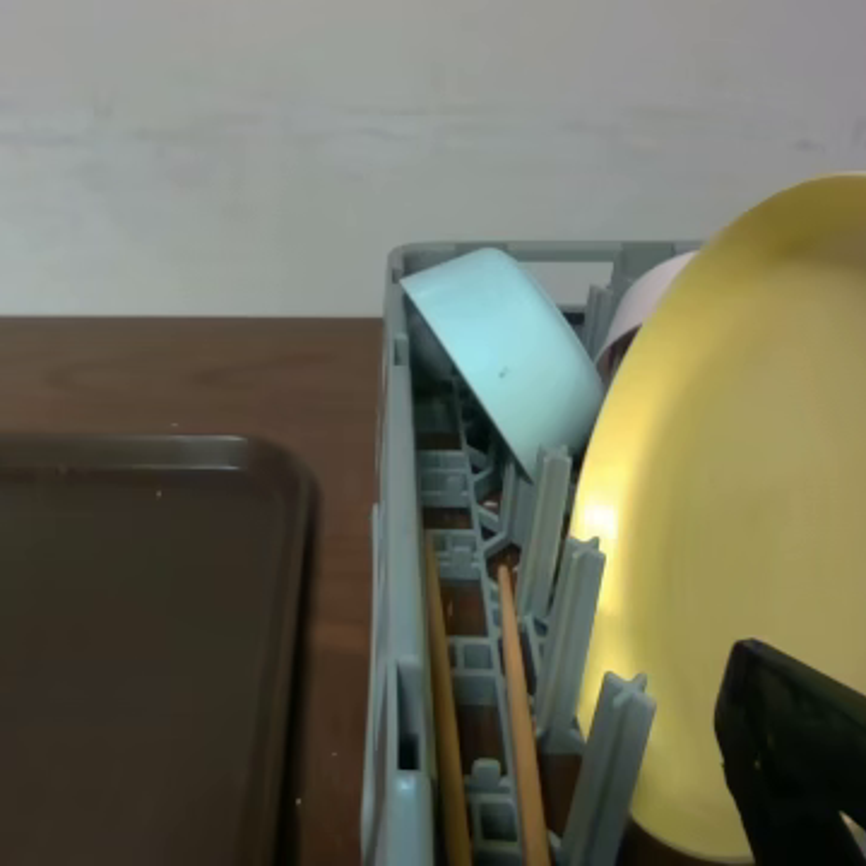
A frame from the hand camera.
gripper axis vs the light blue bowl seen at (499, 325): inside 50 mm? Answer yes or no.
No
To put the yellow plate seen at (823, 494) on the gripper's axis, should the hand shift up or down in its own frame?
In the gripper frame, pointing straight at the yellow plate seen at (823, 494) requires the gripper to move down.
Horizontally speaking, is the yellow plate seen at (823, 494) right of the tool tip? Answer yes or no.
Yes
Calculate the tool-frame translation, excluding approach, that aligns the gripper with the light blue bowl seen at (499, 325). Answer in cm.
To line the gripper up with the light blue bowl seen at (499, 325) in its own frame, it should move 7.4 cm to the right and 2.5 cm down.
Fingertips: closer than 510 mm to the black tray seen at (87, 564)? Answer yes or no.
Yes
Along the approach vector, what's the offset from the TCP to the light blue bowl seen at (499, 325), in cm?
Moving straight along its axis, the tool tip reaches the level of the light blue bowl seen at (499, 325) after 24.4 cm.
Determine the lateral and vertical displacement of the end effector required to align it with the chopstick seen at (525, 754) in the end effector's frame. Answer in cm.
The sideways and vertical offset from the gripper's axis to the chopstick seen at (525, 754) is 6.8 cm to the right and 13.2 cm down.
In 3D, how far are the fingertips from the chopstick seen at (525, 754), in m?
The gap from the gripper tips to the chopstick seen at (525, 754) is around 0.189 m.
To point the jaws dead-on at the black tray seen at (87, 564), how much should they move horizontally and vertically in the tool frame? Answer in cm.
The sideways and vertical offset from the gripper's axis to the black tray seen at (87, 564) is 10.9 cm to the left and 13.9 cm down.
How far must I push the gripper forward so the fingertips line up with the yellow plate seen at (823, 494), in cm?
The yellow plate seen at (823, 494) lies ahead of the gripper tips, along the gripper axis, by 11.6 cm.
